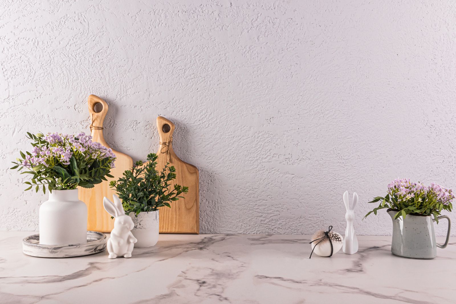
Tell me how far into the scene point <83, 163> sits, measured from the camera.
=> About 99.4 cm.
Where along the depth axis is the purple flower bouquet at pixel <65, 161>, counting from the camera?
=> About 97.0 cm.
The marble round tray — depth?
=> About 96.3 cm.
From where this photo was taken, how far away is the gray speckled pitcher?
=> About 97.0 cm.
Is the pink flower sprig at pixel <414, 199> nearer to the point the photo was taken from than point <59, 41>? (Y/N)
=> Y.
